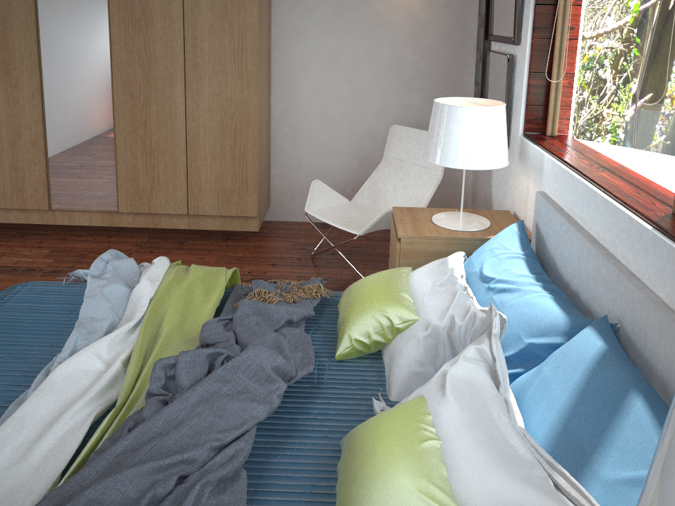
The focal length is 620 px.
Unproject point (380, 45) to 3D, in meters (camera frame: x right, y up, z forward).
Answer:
(0.29, 1.41, 4.04)

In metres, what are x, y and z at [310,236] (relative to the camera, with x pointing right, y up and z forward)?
(-0.18, 0.12, 4.24)

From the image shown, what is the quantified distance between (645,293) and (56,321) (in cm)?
205

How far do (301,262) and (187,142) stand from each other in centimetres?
101

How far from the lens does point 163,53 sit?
11.6ft

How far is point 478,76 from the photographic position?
3895 millimetres

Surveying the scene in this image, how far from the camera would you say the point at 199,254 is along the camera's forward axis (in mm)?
3898

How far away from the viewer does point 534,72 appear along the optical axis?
2945 millimetres

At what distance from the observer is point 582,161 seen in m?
2.49

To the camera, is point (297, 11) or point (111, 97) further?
point (297, 11)

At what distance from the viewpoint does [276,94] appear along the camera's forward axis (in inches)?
165

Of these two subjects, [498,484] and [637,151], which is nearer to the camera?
[498,484]

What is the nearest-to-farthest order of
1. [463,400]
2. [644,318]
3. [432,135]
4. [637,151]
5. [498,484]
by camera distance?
[498,484] → [463,400] → [644,318] → [637,151] → [432,135]

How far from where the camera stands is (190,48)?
3510mm

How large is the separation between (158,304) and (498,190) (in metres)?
2.03

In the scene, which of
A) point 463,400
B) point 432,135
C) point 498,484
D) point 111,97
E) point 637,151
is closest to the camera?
point 498,484

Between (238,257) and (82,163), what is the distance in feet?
3.72

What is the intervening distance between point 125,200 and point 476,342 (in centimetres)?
273

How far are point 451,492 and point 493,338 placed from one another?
509mm

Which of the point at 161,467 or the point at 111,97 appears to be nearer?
the point at 161,467

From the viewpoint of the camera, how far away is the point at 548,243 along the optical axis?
8.34 ft

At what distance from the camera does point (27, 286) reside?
8.91 ft

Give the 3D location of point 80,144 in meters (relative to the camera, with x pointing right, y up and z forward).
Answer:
(-1.59, 0.67, 3.76)
